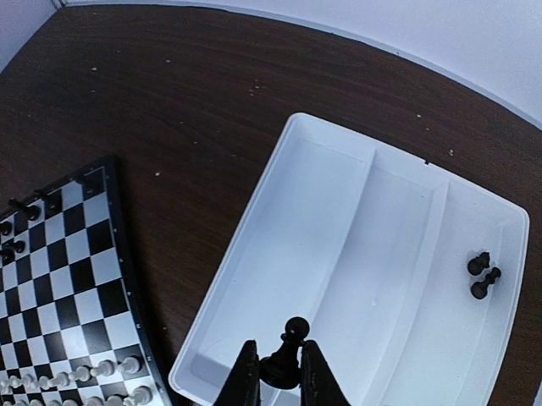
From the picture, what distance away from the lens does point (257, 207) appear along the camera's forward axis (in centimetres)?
24.2

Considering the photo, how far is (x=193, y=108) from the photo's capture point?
1.051ft

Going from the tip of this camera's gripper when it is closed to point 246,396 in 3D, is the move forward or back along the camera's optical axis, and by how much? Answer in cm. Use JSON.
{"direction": "back", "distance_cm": 3.1}

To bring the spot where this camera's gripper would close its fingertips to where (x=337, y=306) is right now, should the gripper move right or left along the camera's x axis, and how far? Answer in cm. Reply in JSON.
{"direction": "right", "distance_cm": 5.3}

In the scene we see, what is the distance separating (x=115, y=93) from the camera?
1.111 feet

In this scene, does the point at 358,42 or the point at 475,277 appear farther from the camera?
the point at 358,42

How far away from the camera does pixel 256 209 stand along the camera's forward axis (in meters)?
0.24

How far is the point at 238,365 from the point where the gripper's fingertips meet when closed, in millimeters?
22

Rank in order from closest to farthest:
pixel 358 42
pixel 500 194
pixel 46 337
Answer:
pixel 46 337, pixel 500 194, pixel 358 42

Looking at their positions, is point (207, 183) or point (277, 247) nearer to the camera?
point (277, 247)

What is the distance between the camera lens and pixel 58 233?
255 mm

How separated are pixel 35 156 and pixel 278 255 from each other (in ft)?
1.22

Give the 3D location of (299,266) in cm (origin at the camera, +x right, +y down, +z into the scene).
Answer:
(2.1, 5.8, 25.3)

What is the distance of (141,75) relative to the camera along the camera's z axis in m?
0.35

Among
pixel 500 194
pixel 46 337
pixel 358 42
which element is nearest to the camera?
pixel 46 337

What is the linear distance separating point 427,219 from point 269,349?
7.72 inches

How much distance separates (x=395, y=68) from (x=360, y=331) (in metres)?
0.33

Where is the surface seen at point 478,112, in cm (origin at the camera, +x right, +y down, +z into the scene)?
(27.6, -12.0, 31.2)

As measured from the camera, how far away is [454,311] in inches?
9.02

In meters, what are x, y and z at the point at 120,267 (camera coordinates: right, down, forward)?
(-0.148, 0.064, 0.243)

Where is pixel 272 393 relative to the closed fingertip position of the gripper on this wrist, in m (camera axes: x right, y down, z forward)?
(-0.004, 0.113, 0.119)

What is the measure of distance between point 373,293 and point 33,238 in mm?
376

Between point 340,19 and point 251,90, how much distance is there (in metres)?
0.19

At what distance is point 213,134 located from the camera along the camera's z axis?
30.6cm

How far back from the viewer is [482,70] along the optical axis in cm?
31.6

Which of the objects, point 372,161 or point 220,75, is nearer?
point 372,161

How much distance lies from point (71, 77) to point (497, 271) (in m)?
0.65
